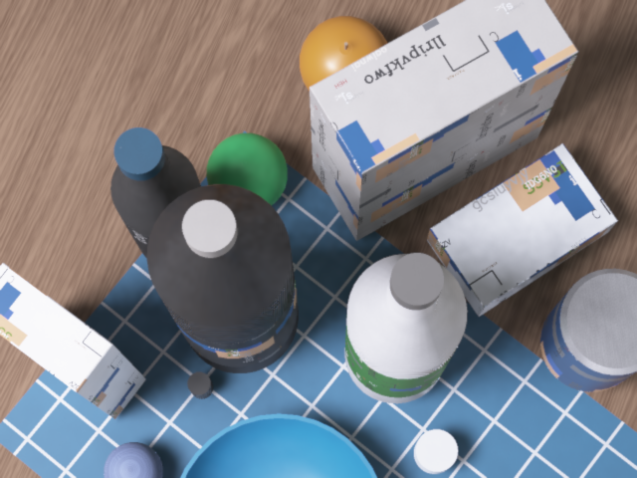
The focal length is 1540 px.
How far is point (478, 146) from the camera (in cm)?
110.1
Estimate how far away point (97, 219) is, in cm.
118.4
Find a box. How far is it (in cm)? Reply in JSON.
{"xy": [521, 229], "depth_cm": 113.7}
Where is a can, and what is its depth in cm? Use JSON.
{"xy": [593, 332], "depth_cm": 105.2}
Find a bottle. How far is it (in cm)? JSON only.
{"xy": [403, 327], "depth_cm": 92.9}
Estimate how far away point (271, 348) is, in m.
1.086
